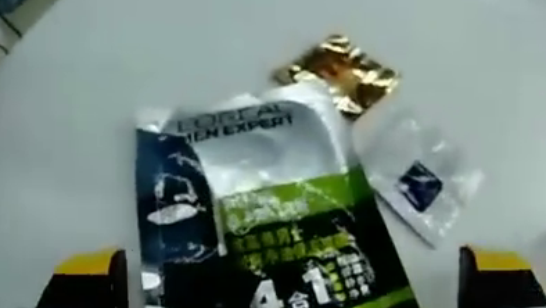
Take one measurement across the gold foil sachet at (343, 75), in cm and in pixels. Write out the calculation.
Actual span ≈ 6.4 cm
Endpoints: (301, 55), (385, 95)
Apparent span = √((385 − 301)² + (95 − 55)²) = 93 px
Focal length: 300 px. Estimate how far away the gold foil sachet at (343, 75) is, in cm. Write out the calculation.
Depth = focal length × actual span / apparent span = 300 × 6.4 / 93 = 20.6 cm
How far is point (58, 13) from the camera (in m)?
0.268
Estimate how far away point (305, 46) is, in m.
0.210
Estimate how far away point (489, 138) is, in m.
0.163
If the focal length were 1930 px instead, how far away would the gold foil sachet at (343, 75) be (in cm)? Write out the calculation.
Depth = focal length × actual span / apparent span = 1930 × 6.4 / 93 = 132.8 cm
